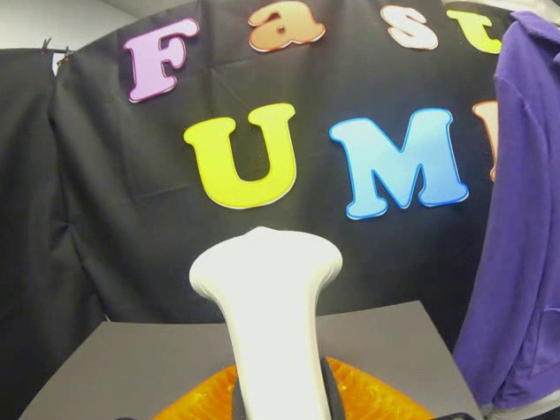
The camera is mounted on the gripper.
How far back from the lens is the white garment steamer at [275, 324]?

~12.3 cm

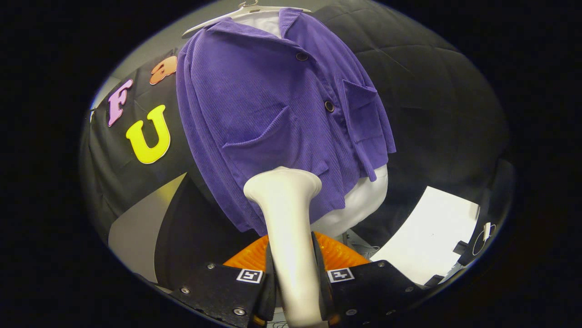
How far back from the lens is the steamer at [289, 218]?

~12.4 cm

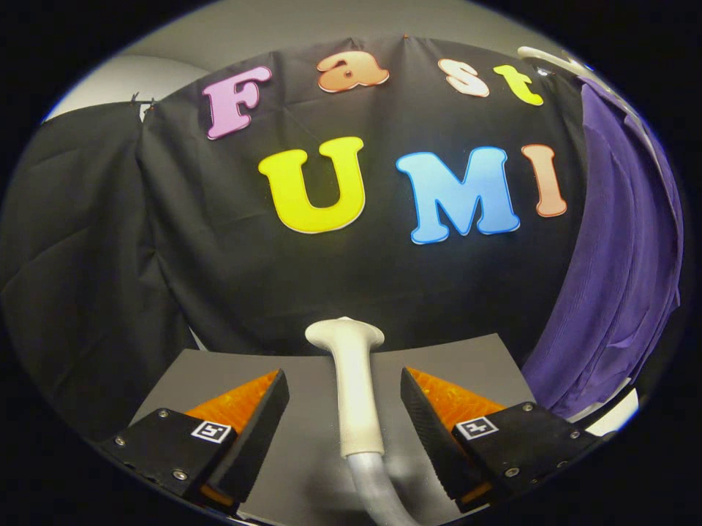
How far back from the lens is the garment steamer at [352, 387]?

~21.5 cm

